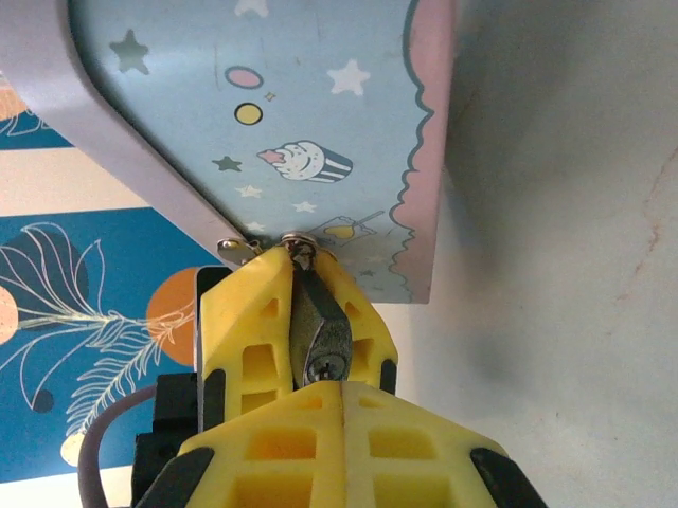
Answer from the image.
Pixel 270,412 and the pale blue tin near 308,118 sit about 2.2 inches from each other.
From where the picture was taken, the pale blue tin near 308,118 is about 3.2 inches away.
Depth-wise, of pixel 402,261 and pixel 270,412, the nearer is pixel 270,412.
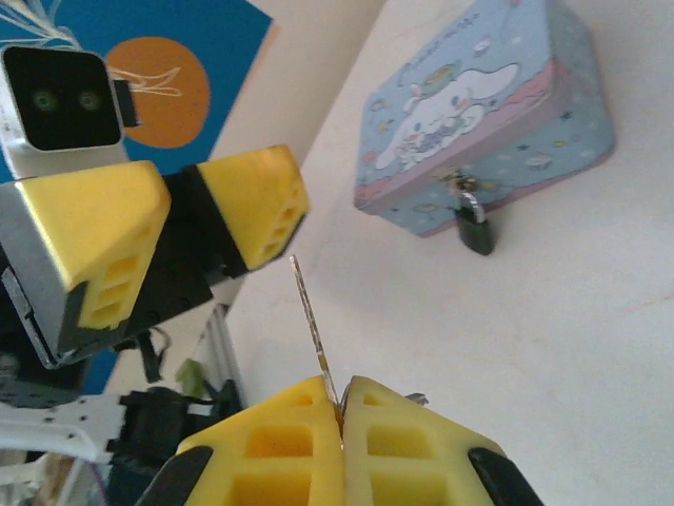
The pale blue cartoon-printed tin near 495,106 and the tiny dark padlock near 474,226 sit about 3.3 inches from each other.
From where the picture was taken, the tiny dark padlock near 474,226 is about 11.5 inches away.
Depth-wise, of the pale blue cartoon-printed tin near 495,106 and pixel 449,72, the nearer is the pale blue cartoon-printed tin near 495,106.
